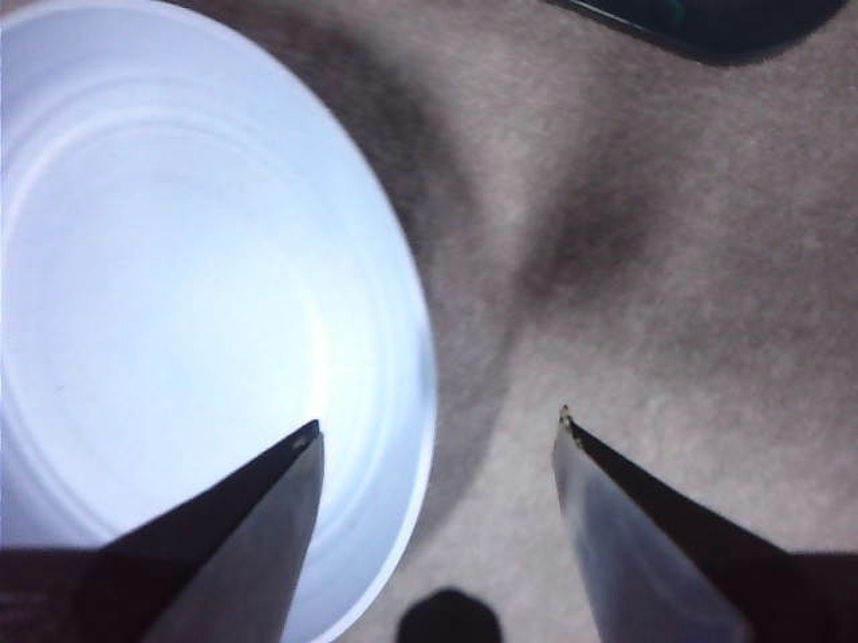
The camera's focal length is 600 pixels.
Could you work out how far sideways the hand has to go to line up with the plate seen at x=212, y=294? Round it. I'd say 7 cm to the left.
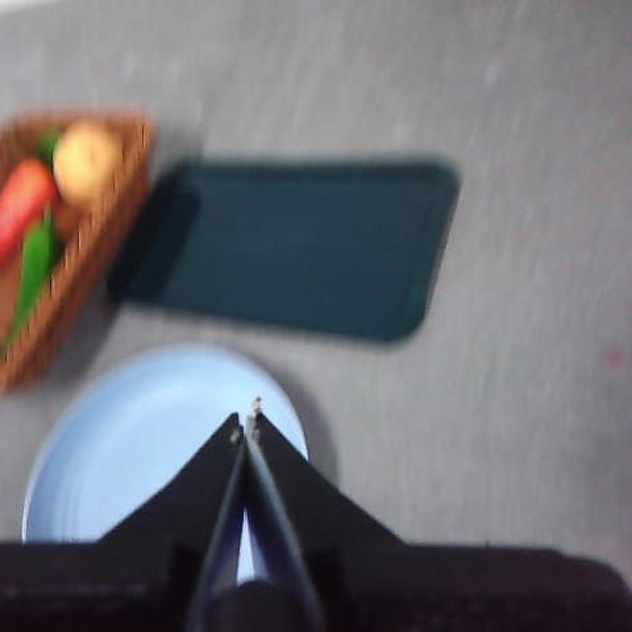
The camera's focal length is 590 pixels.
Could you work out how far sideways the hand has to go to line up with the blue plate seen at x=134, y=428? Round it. I'd say 8 cm to the left.
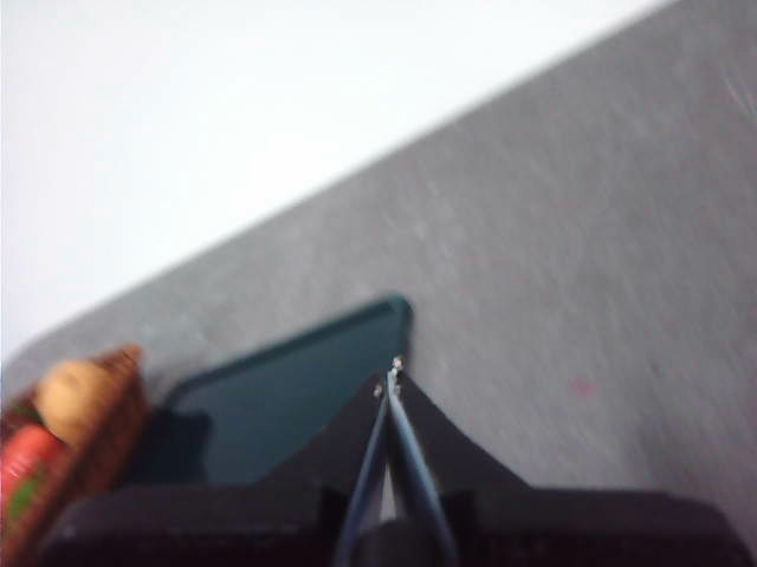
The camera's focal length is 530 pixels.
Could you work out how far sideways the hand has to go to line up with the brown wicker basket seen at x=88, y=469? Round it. I'd say 23 cm to the left.
